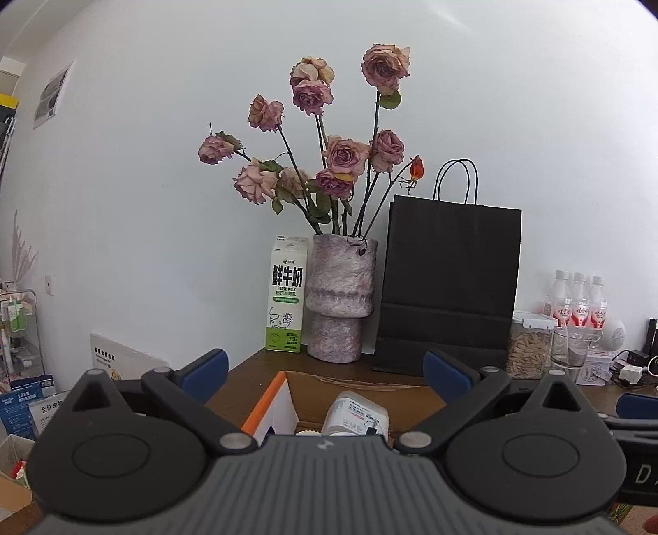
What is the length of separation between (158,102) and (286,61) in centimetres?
45.2

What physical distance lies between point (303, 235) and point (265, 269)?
0.399 feet

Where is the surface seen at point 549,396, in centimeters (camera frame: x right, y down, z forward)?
(7.2, 3.9, 7.4)

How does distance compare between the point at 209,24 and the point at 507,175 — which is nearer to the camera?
the point at 507,175

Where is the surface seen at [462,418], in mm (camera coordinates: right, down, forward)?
(34, 36, 66)

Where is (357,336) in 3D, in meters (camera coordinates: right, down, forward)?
(0.060, 0.120, 0.599)

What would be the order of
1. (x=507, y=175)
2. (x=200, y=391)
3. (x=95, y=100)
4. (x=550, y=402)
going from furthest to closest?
(x=95, y=100) → (x=507, y=175) → (x=200, y=391) → (x=550, y=402)

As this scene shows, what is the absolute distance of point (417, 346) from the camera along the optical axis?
54.1 cm

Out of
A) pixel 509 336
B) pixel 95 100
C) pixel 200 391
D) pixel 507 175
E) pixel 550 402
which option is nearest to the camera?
pixel 550 402

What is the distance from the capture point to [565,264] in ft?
1.86

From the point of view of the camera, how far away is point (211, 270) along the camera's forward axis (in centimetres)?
75.6

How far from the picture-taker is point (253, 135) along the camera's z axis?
71.1 centimetres

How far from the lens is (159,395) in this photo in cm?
7.4

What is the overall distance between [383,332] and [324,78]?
0.47m

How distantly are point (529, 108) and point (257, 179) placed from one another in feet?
2.23

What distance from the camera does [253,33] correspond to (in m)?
0.69

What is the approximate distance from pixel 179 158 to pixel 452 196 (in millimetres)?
728

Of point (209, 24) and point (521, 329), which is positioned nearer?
point (521, 329)

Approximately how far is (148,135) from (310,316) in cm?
77.1

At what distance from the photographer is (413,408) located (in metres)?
0.33

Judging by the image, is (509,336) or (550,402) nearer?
(550,402)

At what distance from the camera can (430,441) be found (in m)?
0.06

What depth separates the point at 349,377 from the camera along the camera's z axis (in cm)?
51.9
